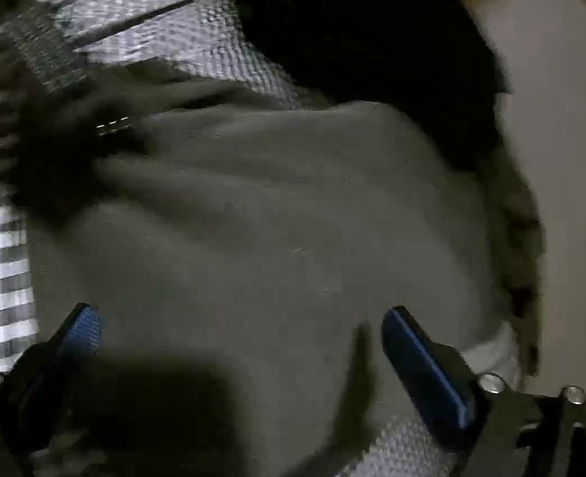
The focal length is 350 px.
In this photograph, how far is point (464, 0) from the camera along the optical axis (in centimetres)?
89.3

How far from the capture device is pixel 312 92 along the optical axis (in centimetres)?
48.4

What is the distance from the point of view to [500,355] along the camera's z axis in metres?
0.464

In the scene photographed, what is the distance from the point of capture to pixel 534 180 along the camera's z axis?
86.9 centimetres

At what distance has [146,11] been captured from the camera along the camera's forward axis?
0.358 m

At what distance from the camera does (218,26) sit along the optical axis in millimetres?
426

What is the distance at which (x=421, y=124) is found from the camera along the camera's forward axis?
0.492 metres

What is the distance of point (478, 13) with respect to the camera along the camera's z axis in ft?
2.952
